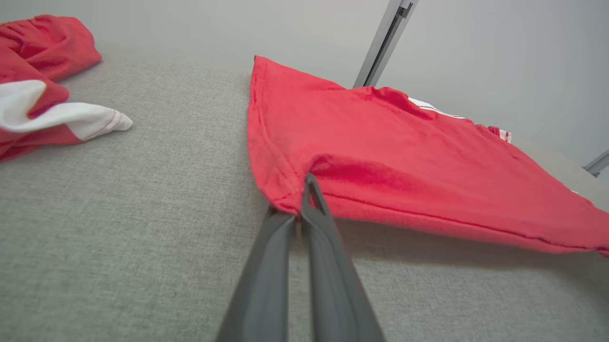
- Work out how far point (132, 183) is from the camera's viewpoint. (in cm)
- Point (132, 183) sits about 15.6 cm away.
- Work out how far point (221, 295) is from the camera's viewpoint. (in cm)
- Point (221, 295) sits about 12.5 cm away.
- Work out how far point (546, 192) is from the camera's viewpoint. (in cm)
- Point (546, 192) sits about 27.5 cm away.
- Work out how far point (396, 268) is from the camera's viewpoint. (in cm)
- Point (396, 268) sits about 16.0 cm away.
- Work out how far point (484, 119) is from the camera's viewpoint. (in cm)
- Point (484, 119) sits about 78.8 cm away.
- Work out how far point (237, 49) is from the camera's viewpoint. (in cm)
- Point (237, 49) sits about 61.8 cm away.
